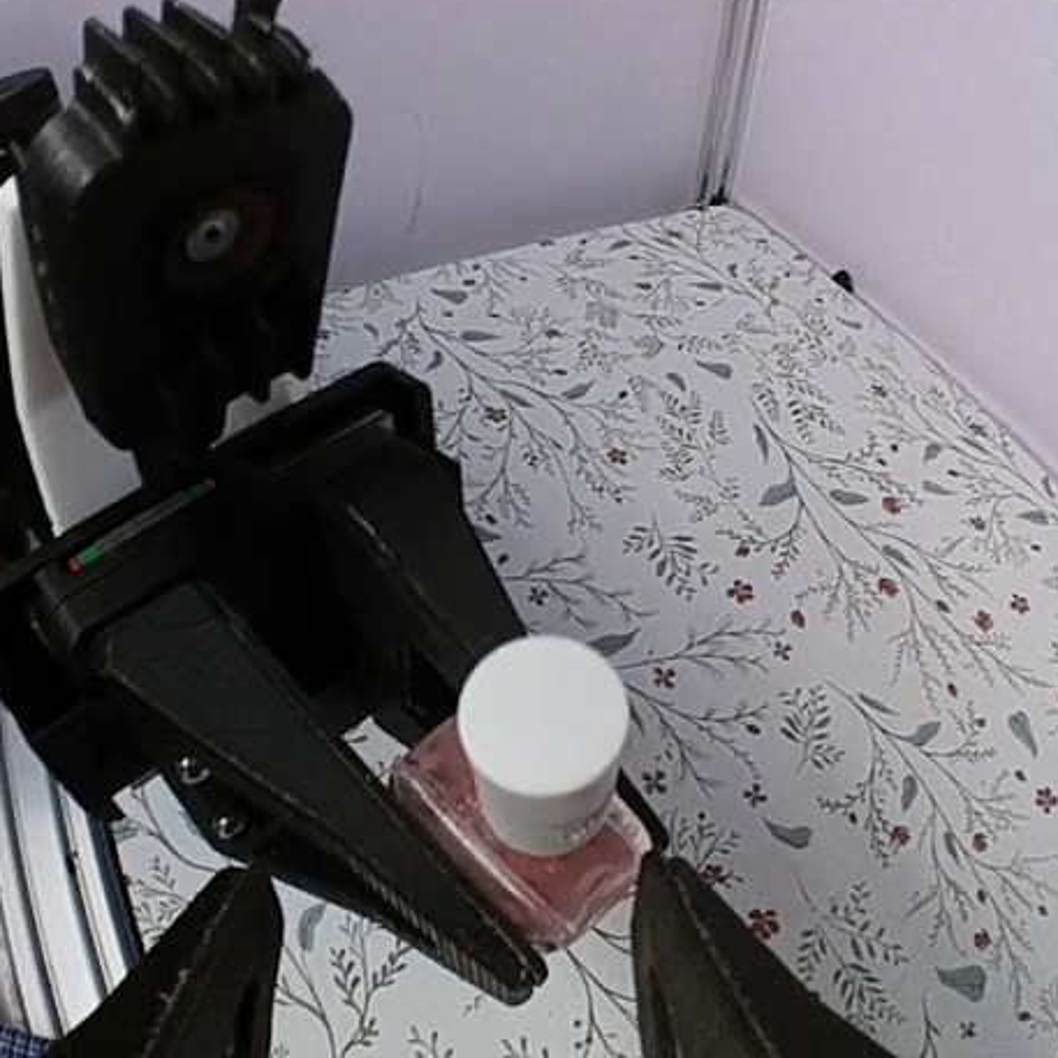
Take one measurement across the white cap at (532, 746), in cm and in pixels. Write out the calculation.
True size ≈ 1.4 cm
Edges: (464, 746), (623, 746)
Apparent size = 623 − 464 = 159 px
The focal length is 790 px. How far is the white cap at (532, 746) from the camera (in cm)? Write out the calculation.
Distance from the camera = focal length × true size / apparent size = 790 × 1.4 / 159 = 7.0 cm
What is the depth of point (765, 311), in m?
0.641
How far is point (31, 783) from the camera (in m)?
0.369
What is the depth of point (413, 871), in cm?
9.6
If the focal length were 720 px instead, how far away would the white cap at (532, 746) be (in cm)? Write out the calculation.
Distance from the camera = focal length × true size / apparent size = 720 × 1.4 / 159 = 6.3 cm
